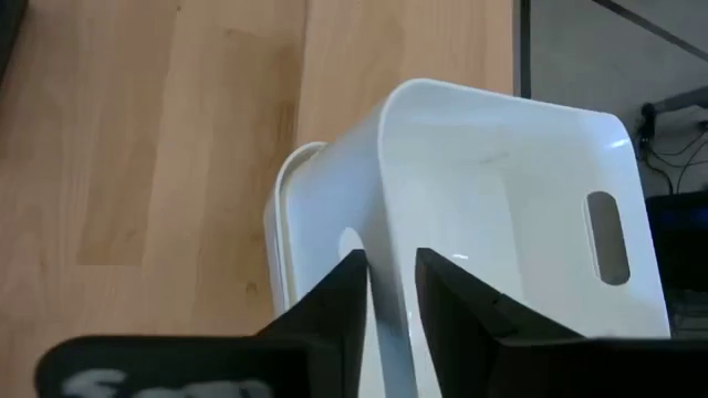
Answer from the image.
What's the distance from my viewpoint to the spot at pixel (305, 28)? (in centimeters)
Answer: 25.4 cm.
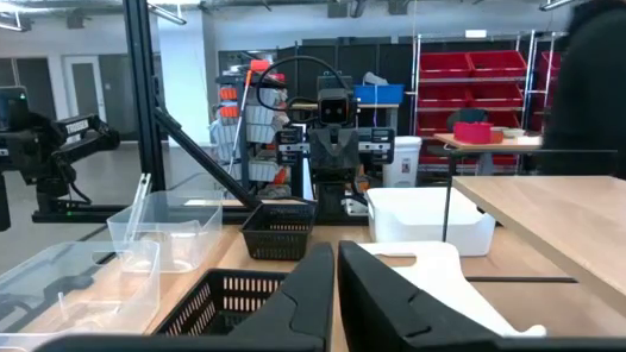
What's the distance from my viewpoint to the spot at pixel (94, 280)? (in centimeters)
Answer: 54.4 cm.
